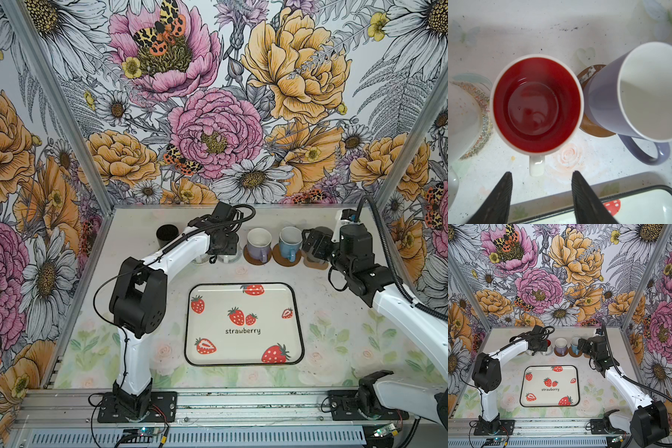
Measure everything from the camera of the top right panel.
1. What is the current distance between the fingertips and the red-lined mug at pixel 536,104 (millimeters)? No need to be exact. Leave out the unit.
109
